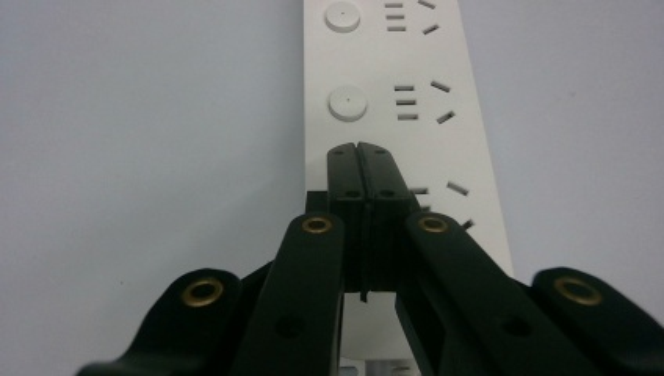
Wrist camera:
(1) I want to know how far the spot at pixel (144, 143) is from the camera. I need it in meters.
Solution: Roughly 0.159 meters.
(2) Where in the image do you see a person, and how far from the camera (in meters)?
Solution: I don't see any person in this image.
(3) distance camera the power strip
I need it in meters.
Solution: Roughly 0.131 meters.
(4) The spot at pixel (567, 116) or the round switch button at (348, 102): which one is farther away from the camera?
Solution: The spot at pixel (567, 116).
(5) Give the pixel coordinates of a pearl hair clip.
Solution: There isn't a pearl hair clip in this view.
